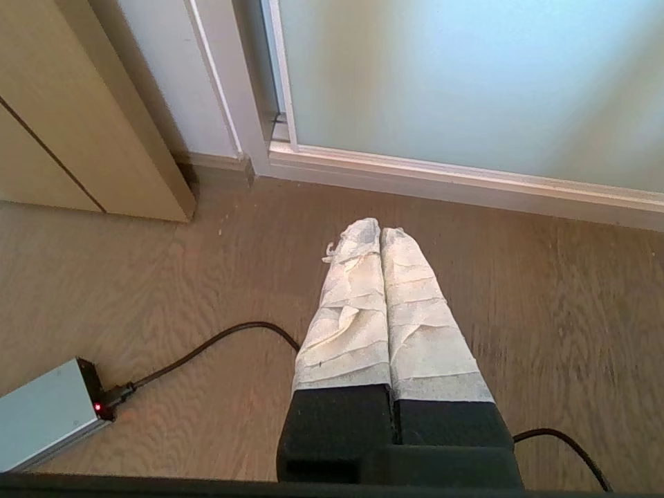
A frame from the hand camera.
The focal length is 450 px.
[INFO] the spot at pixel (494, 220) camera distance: 81 cm
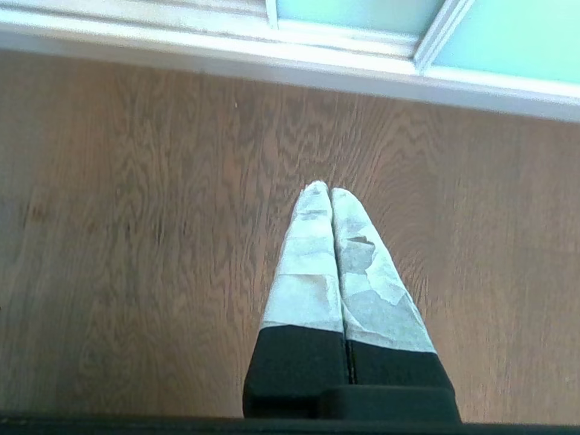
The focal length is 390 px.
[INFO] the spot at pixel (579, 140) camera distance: 64 cm
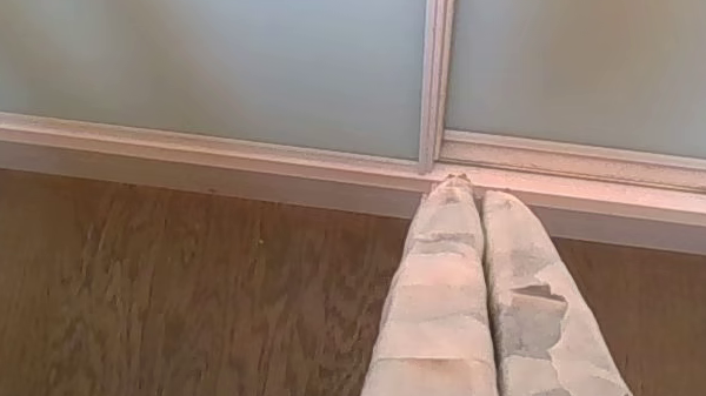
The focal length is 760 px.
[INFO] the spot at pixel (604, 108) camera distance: 65 cm
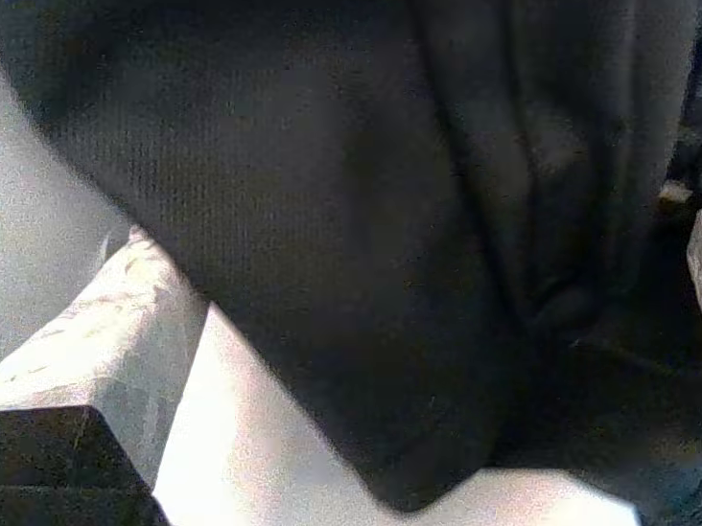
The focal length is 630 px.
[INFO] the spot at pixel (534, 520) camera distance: 18 cm
